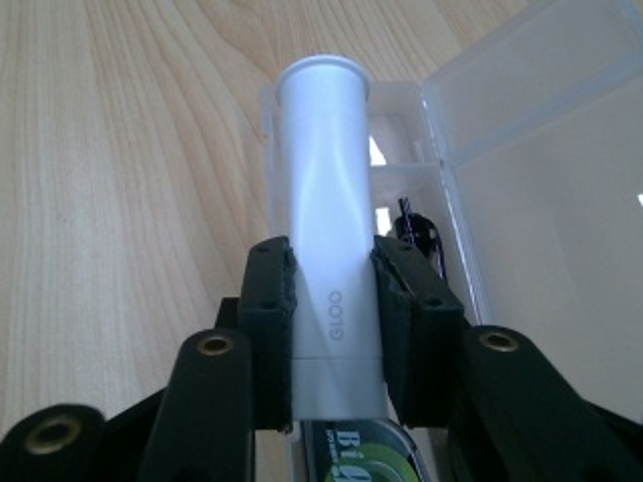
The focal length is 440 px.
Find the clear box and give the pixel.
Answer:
(561, 171)

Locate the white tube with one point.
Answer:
(324, 201)

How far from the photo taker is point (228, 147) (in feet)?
0.631

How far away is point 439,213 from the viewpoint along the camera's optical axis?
18.1 centimetres

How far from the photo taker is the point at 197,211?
7.04 inches

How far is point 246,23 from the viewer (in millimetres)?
222

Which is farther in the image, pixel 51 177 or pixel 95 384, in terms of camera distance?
pixel 51 177

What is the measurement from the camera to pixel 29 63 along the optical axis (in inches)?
7.74

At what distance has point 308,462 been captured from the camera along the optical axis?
0.451 feet

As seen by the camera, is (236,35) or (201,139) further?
(236,35)

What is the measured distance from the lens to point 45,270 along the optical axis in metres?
0.161

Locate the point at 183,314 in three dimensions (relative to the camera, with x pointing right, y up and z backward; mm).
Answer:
(-52, -28, -162)

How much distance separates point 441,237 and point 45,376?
0.511ft

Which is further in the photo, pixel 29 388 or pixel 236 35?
pixel 236 35

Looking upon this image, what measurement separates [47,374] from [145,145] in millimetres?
100

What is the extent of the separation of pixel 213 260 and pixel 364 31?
14.6 centimetres

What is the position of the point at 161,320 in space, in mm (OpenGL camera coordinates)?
(-60, -30, -160)

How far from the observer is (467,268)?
169 mm

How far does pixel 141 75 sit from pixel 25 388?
14.3cm
